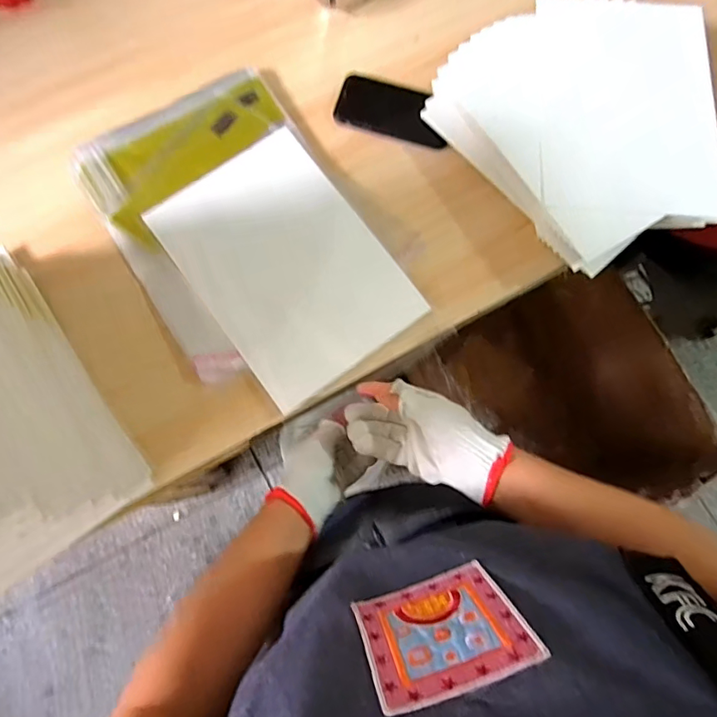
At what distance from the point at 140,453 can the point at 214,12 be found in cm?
61.2

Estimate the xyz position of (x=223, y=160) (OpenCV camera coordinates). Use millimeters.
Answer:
(-164, -240, 607)

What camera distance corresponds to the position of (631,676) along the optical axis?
217 millimetres

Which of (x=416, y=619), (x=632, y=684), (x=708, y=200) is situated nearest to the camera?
(x=632, y=684)

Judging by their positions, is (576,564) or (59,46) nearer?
(576,564)

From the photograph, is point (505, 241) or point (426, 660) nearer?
point (426, 660)

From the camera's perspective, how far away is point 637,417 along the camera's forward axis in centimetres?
107.9

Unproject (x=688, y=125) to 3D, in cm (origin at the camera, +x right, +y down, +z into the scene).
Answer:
(37.3, -26.4, 56.8)

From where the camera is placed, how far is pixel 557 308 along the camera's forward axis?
47.72 inches

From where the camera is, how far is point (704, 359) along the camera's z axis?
142.4 cm

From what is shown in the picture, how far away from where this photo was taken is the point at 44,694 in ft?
3.856

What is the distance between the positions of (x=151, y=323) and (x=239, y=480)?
82.3 centimetres

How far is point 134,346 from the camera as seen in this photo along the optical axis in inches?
22.58

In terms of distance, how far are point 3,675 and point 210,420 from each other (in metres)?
1.156

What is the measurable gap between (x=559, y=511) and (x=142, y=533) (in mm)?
1173

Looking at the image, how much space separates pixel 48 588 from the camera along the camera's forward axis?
122.2 cm

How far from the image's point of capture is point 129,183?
1.964ft

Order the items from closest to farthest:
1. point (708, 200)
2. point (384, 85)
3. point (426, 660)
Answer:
point (426, 660) < point (708, 200) < point (384, 85)

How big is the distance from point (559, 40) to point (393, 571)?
63.7 cm

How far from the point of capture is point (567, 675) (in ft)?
0.725

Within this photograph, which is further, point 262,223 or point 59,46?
point 59,46

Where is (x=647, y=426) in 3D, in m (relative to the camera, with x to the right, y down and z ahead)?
(0.609, 0.143, 1.057)

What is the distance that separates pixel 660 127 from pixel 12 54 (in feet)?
2.779
